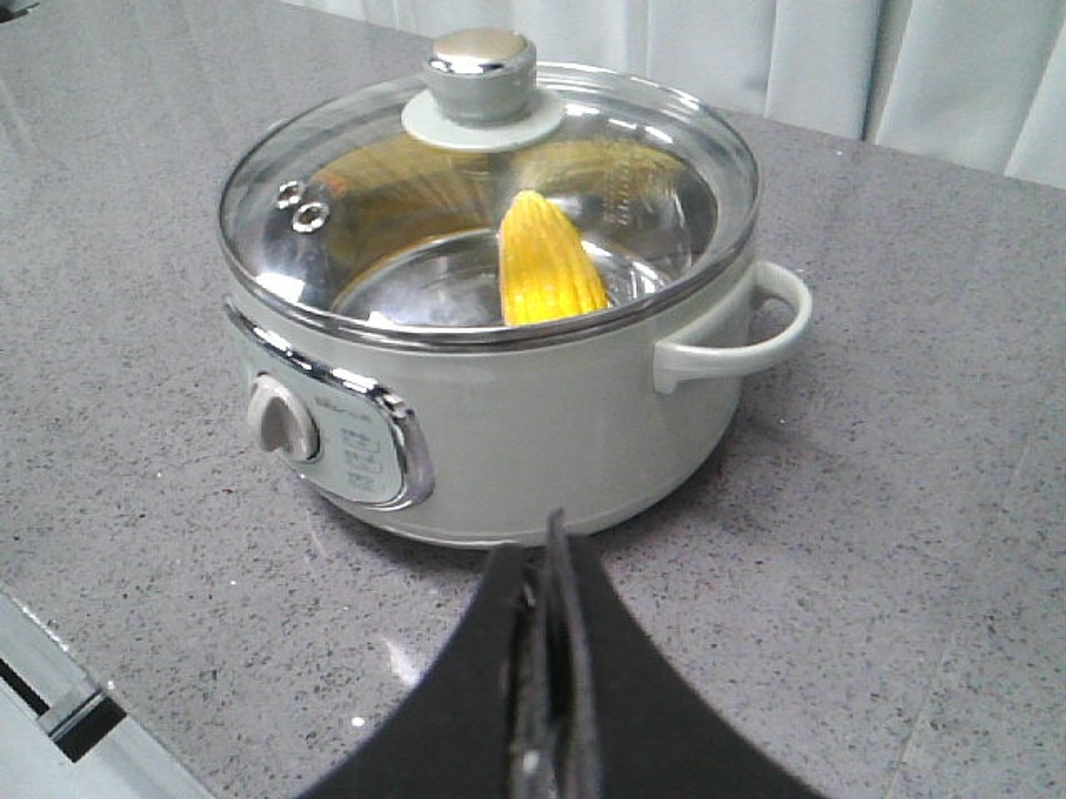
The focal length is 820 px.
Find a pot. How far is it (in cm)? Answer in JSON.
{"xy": [445, 423], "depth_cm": 30.6}
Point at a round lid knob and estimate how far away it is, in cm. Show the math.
Position in the image: (478, 74)
Edge pixels: (425, 77), (535, 77)
Size in the image = 535 - 425 = 110 px
Actual size: about 4.5 cm
Depth = focal length * actual size / size in the image = 820 * 4.5 / 110 = 33.5 cm
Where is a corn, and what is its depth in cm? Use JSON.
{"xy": [550, 278], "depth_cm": 38.7}
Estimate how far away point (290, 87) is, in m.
0.810
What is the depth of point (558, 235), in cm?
40.9
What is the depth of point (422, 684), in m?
0.079
